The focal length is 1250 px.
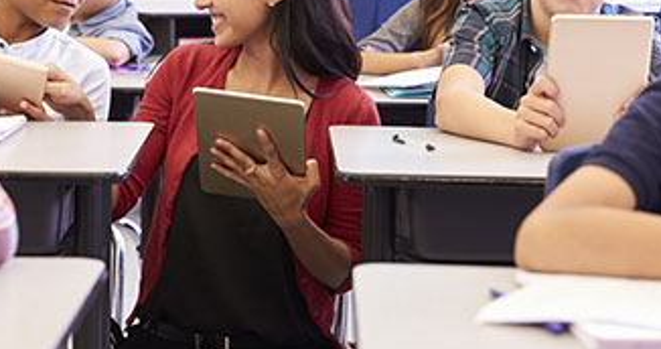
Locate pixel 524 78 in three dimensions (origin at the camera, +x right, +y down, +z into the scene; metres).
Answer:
(0.34, -0.17, 2.22)

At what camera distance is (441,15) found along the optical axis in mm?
3502

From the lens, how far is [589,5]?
2177mm

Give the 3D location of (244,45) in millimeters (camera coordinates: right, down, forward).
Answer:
(-150, -223, 2159)

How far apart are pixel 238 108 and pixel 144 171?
337 mm

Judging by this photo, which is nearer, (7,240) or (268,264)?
(7,240)

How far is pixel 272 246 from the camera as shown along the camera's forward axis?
76.5 inches

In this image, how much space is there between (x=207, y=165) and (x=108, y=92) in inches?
32.2

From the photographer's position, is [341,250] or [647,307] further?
[341,250]

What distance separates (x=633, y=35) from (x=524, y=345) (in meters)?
0.96

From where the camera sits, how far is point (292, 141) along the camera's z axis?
1.83 metres

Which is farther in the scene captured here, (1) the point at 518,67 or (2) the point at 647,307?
(1) the point at 518,67

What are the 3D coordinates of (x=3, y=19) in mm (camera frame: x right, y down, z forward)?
(-706, -334, 2654)

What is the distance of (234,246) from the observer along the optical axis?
6.42ft

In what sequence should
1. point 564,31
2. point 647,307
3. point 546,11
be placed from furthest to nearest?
point 546,11 > point 564,31 > point 647,307

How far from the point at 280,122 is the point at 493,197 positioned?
340mm

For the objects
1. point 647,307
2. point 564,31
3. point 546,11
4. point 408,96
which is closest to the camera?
point 647,307

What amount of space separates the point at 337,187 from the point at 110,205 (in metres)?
0.37

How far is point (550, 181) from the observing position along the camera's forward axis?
134cm

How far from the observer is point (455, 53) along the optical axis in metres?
2.22

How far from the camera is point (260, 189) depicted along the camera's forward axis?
1853 mm

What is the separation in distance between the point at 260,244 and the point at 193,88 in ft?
1.01

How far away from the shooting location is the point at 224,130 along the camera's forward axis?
189 cm
